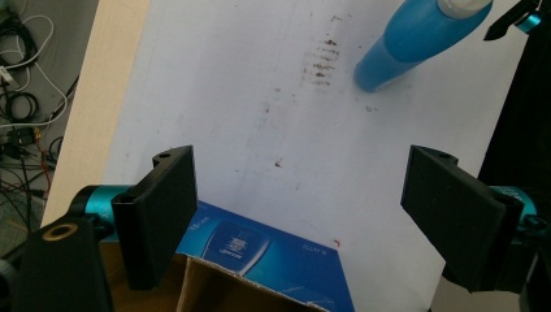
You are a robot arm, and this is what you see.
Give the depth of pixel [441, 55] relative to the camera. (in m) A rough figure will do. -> Around 0.37 meters.
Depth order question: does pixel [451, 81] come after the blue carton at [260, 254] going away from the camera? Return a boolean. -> true
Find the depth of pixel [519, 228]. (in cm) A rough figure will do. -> Its depth is about 7 centimeters.
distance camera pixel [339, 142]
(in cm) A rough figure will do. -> It's roughly 39 centimeters from the lens.
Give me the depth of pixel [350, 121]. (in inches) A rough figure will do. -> Close to 15 inches.
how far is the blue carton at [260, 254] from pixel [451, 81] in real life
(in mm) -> 327 millimeters
